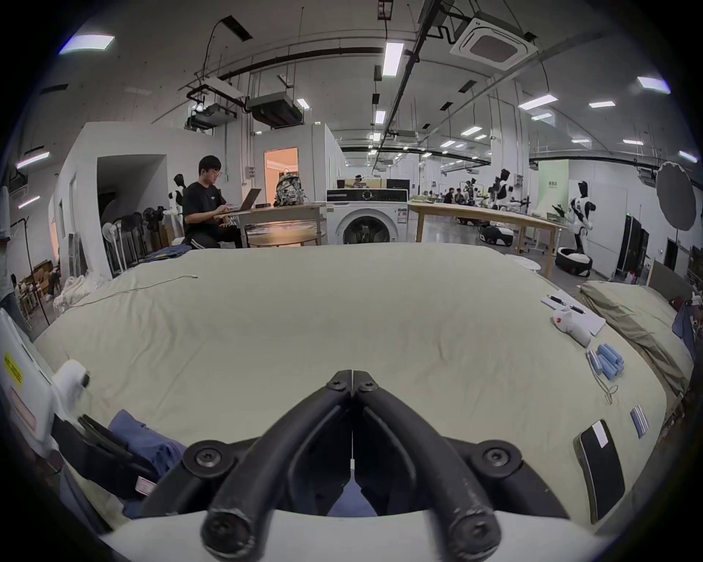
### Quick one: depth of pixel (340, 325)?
roughly 41 cm

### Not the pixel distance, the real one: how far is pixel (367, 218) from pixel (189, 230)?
roughly 156 cm

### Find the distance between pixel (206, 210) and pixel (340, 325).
roughly 186 cm

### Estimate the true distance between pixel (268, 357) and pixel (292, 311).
roughly 15 cm

